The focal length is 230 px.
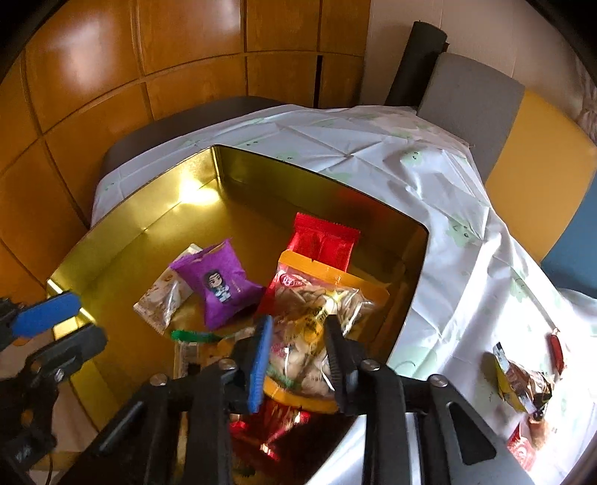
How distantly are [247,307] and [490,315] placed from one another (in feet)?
0.830

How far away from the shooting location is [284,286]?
0.475 ft

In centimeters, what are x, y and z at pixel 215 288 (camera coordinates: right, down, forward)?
(-5.9, 2.0, 15.7)

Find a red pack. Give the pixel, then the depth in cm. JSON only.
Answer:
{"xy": [325, 239], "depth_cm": 20.3}

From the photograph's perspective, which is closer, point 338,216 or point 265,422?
point 265,422

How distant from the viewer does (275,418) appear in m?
0.106

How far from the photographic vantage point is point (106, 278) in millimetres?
190

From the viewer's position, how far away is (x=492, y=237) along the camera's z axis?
0.244 metres

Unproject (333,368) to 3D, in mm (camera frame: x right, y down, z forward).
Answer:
(15, 44, 86)

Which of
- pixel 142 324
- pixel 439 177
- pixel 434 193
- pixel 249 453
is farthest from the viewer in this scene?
pixel 439 177

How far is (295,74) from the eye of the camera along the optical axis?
774mm

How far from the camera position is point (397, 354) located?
0.159 m

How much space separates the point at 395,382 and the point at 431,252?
7.92 inches

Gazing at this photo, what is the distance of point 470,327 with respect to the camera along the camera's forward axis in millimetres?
176

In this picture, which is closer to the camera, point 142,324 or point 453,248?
point 142,324

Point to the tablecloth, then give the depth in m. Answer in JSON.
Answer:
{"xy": [373, 149], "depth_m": 0.352}

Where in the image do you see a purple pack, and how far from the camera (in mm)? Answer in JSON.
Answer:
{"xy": [220, 284], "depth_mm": 159}

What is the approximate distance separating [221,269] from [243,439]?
11.7cm

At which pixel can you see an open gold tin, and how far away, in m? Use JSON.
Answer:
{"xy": [224, 149], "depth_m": 0.258}

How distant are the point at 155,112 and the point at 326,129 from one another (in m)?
0.599

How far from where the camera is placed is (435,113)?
0.631m

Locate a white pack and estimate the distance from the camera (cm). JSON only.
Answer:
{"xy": [161, 299], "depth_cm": 16.5}
